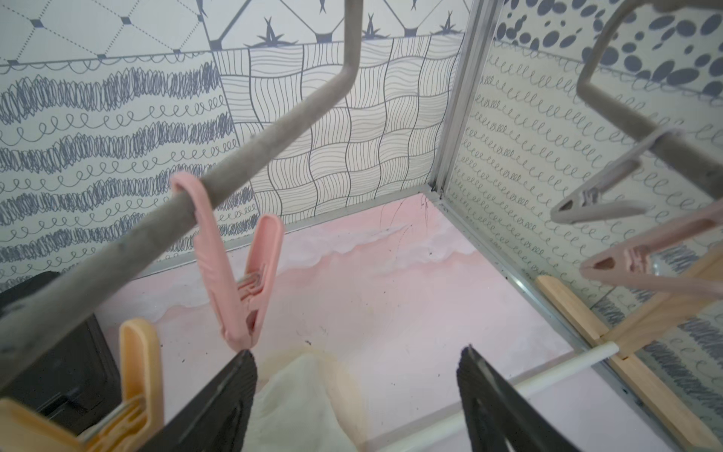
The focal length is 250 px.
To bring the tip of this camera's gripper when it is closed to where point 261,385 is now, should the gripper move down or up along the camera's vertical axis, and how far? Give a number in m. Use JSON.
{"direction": "down", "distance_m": 0.126}

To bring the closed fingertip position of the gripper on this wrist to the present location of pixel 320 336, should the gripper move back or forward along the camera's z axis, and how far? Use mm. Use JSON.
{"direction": "forward", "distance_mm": 234}

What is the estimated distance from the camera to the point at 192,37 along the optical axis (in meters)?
0.279

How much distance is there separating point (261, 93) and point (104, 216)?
0.269 metres

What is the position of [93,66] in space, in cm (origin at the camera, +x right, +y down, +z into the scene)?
(-27.1, -14.8, 26.0)

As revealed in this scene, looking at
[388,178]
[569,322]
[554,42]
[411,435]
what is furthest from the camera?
[388,178]

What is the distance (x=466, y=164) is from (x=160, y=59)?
0.511 m

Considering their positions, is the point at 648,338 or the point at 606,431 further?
the point at 648,338

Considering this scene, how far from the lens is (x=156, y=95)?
29.5cm

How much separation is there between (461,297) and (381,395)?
0.563ft

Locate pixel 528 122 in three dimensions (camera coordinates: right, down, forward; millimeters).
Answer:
(263, -139, 388)

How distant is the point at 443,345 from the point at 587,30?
395 mm

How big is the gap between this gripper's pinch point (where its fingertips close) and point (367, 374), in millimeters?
237

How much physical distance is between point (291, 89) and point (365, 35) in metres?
0.125

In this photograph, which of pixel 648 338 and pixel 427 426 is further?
pixel 648 338

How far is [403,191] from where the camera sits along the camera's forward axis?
0.560 m

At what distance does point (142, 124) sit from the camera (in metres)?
0.306

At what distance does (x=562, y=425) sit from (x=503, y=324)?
105 millimetres

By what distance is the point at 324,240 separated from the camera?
44.4 centimetres

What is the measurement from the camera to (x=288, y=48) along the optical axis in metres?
0.323

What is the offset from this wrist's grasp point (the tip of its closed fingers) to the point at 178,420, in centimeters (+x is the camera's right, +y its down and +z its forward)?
(-4.5, -0.3, -3.1)

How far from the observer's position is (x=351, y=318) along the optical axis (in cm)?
34.7

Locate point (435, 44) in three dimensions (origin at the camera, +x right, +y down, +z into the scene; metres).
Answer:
(0.126, -0.262, 0.405)

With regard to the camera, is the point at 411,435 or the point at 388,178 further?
the point at 388,178

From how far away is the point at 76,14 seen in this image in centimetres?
23.7

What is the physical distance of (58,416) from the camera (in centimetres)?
22.4

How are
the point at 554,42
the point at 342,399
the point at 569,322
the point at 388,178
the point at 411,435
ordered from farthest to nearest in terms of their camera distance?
the point at 388,178
the point at 569,322
the point at 554,42
the point at 342,399
the point at 411,435
